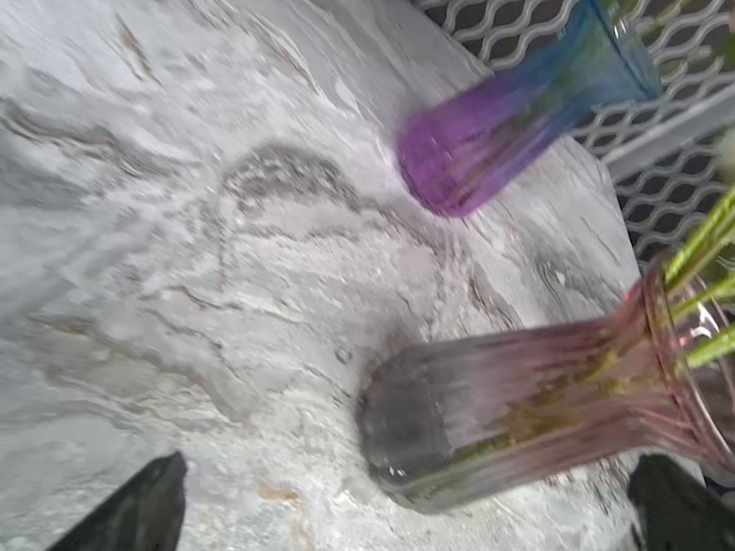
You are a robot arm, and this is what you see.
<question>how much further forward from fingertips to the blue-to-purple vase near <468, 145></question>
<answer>Around 35.7 centimeters forward.</answer>
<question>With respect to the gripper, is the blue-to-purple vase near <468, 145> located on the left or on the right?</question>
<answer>Easy: right.</answer>
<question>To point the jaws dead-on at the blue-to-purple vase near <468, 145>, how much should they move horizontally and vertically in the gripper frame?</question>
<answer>The gripper should go 5.0 centimeters right and 5.0 centimeters down.</answer>
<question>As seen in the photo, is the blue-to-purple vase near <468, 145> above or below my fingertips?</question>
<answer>The blue-to-purple vase near <468, 145> appears above the fingertips in the photo.</answer>
